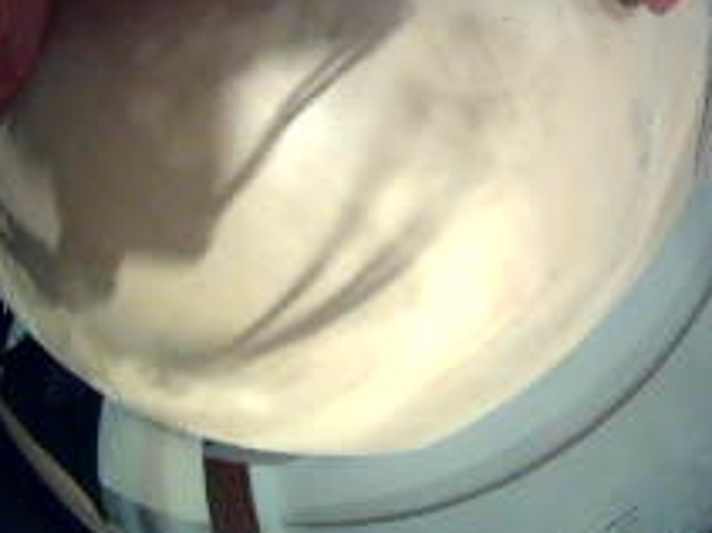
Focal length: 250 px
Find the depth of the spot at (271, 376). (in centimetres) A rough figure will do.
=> 11 cm.
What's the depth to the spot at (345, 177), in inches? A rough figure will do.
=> 2 in.
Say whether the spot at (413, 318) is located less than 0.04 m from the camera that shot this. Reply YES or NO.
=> NO.
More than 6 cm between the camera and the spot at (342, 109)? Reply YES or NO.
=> NO.
